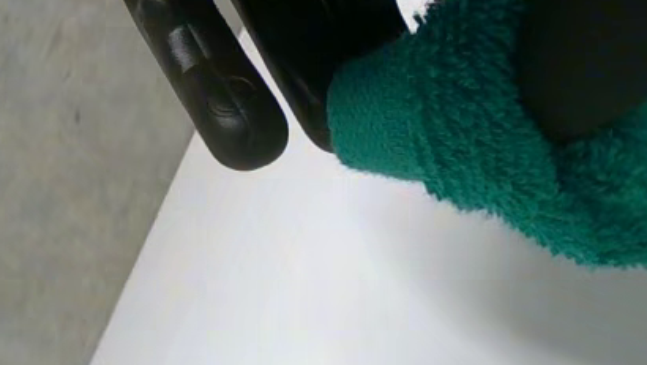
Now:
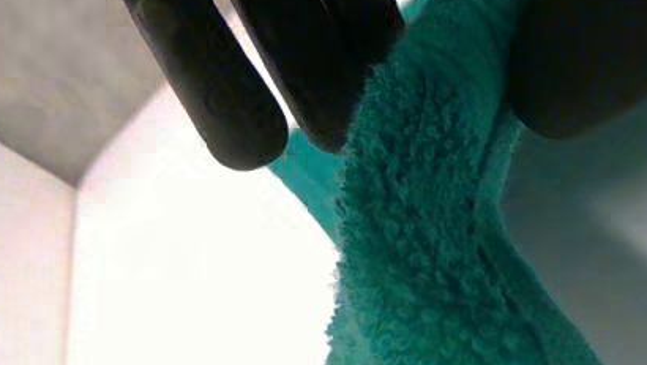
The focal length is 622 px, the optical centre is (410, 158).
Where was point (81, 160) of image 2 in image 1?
out of view
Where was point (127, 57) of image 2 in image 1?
[29, 335]
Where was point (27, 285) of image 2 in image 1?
out of view
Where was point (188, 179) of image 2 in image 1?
out of view
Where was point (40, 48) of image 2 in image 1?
out of view
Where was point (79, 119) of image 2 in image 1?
out of view
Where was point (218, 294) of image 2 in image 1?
out of view
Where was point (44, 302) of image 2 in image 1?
out of view
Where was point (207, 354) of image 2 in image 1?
out of view
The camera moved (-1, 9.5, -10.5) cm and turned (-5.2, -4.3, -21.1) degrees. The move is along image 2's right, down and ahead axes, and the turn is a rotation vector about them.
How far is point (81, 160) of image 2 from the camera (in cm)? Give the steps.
In image 1: out of view, so can't triangulate
Depth by eye ≈ 71.3 cm
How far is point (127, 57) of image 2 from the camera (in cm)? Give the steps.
In image 1: (29, 335)
Lens distortion: small
Corrected for the turn = (29, 335) rotated by (5.2, 4.3, 21.1) degrees = (68, 139)
Shift in y = 139 − 57 = 82 px
Pixels from centre = 139 − 158 = -19 px
Depth = (focal length × move down − pixels from centre × move ahead) / shift = (622 × 9.5 − (-19) × (-10.5)) / 82 = (5909 − 199.5) / 82 = 5709.5 / 82 = 69.6 cm
